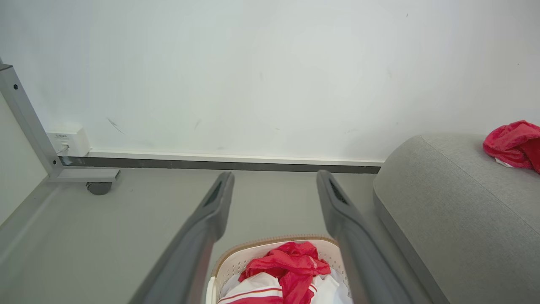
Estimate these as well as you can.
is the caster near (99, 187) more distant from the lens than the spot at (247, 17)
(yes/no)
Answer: Yes
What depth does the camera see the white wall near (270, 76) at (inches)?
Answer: Close to 25.5 in.
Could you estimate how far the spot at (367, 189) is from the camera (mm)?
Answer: The camera is 866 mm from the spot at (367, 189).
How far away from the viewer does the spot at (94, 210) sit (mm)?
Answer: About 604 mm from the camera.
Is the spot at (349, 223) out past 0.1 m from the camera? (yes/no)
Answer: No
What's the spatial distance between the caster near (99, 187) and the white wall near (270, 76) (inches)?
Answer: Estimated: 25.5 in.
